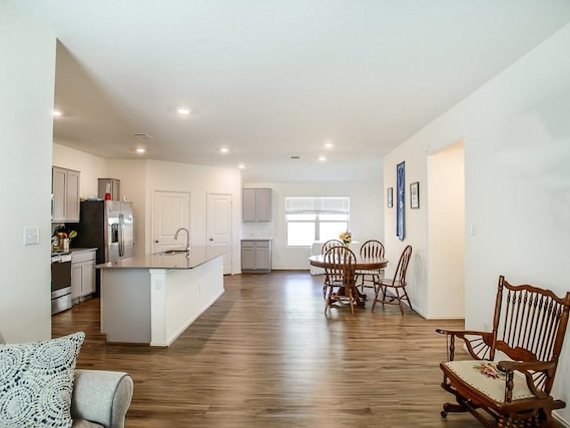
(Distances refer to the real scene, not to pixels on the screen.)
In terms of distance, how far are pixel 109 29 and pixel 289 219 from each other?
7.23 meters

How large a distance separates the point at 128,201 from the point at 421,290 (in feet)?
18.3

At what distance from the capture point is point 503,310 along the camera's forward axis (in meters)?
2.74

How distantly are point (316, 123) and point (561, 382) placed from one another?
336cm

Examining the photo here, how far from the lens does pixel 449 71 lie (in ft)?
8.97

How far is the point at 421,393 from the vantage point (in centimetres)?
254

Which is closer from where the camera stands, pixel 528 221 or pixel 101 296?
pixel 528 221

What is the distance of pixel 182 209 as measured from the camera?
7293mm

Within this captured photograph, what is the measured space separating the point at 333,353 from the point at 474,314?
1430mm

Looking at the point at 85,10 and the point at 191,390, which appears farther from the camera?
the point at 191,390

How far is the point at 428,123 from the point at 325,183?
198 inches

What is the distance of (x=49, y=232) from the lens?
2.18 metres

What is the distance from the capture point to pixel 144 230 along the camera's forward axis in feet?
22.3

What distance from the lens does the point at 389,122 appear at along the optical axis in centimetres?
417

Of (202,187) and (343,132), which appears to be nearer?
(343,132)

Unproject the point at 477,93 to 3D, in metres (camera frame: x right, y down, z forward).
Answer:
(1.81, -1.13, 3.11)

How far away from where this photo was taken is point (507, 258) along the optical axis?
2686 mm

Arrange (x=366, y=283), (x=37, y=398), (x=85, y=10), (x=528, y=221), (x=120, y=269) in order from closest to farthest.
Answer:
1. (x=37, y=398)
2. (x=85, y=10)
3. (x=528, y=221)
4. (x=120, y=269)
5. (x=366, y=283)

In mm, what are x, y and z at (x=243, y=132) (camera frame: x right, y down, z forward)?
(-576, -1141, 4694)

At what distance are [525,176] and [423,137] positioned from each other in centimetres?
214

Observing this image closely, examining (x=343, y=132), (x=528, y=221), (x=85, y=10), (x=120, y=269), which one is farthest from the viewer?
(x=343, y=132)

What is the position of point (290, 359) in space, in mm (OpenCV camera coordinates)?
(49, 1389, 3183)

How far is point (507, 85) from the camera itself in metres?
2.67
